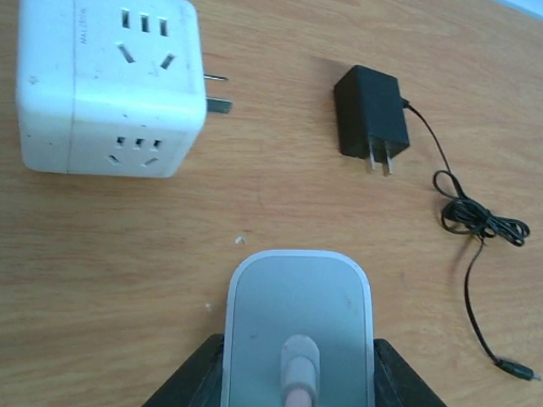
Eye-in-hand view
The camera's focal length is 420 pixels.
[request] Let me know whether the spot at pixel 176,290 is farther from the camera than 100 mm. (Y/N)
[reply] Y
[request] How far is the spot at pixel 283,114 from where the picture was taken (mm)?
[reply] 240
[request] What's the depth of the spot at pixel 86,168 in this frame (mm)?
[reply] 168
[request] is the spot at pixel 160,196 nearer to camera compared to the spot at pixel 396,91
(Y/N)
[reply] Y
